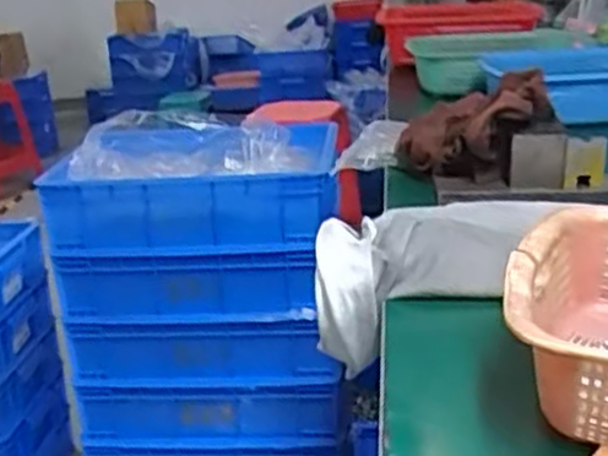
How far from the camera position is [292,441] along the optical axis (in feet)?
4.127

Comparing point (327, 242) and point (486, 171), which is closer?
point (327, 242)

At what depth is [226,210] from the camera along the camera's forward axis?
114.7cm

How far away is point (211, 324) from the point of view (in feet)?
3.937

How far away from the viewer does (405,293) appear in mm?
667

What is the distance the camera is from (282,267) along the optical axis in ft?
3.813

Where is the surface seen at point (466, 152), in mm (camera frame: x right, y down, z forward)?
(171, -80, 906)

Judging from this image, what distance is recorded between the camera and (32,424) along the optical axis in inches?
62.69

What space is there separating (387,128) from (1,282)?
29.09 inches

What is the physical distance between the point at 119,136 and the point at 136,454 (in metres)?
0.484

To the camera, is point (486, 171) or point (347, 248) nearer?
point (347, 248)

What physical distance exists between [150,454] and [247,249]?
1.212 feet

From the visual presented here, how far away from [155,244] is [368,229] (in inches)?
20.29

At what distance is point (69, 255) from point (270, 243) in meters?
0.277

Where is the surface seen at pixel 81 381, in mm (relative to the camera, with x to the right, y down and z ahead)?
(-320, 221, 1221)

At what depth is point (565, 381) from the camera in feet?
1.470

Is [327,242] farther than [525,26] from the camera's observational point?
No

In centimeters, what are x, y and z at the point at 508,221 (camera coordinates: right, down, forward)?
(17.7, -0.6, 74.5)

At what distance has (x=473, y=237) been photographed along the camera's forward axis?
697 mm

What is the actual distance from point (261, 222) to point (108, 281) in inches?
9.19

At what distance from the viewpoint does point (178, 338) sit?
121.5cm

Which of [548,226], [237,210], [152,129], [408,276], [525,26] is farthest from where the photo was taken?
[525,26]

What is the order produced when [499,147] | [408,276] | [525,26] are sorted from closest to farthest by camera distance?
[408,276], [499,147], [525,26]
